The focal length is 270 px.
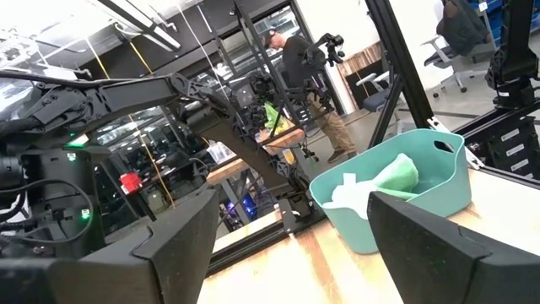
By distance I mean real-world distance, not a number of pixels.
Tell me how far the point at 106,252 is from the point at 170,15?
4381 millimetres

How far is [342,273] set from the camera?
486mm

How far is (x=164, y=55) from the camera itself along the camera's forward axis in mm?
3948

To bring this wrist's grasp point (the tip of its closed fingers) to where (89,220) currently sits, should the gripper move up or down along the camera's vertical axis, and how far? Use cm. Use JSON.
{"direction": "down", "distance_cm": 4.8}

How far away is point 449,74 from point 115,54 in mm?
4791

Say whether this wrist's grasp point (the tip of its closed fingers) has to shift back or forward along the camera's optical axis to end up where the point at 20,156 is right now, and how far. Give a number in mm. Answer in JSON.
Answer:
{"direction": "forward", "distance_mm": 150}

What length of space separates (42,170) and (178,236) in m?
0.28

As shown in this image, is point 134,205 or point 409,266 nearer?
point 409,266

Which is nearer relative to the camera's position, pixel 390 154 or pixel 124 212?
pixel 390 154

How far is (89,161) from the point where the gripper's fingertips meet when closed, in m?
0.29

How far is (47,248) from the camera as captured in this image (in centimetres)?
24.6

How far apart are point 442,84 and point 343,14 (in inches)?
66.45

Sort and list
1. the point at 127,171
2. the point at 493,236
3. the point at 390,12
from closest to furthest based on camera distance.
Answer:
the point at 493,236, the point at 390,12, the point at 127,171

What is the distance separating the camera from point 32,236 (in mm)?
245

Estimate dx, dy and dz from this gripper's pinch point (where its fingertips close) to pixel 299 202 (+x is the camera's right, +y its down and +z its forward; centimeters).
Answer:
(5.8, 9.9, 57.2)

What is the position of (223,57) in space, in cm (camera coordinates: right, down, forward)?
(-67.6, -136.1, 380.5)

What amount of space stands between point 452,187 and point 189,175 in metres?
4.42

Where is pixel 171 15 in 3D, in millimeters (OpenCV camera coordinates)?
(-1400, -1946, 3799)

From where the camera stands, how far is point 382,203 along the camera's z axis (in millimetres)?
94

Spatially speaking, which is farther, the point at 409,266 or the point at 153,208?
the point at 153,208

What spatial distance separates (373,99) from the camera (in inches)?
127.09

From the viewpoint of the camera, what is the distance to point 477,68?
11.832 feet

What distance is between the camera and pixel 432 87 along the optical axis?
3.76 meters

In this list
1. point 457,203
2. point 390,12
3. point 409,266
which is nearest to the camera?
point 409,266

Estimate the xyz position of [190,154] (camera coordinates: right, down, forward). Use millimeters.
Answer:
(-1284, -9, 4312)

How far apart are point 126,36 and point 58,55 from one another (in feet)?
3.01

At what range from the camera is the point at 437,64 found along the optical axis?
3700mm
